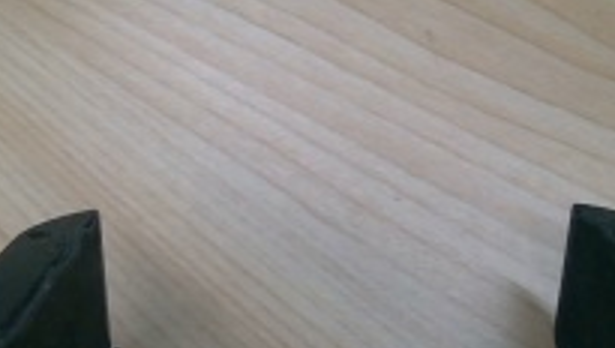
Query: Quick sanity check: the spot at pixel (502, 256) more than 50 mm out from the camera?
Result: Yes.
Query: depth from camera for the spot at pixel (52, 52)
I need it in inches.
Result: 5.4
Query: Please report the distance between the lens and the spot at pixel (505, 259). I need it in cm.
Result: 11.4
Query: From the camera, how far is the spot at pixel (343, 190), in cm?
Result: 12.0
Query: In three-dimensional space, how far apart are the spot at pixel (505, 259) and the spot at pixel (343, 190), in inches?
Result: 1.2
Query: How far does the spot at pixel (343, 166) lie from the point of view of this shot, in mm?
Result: 123
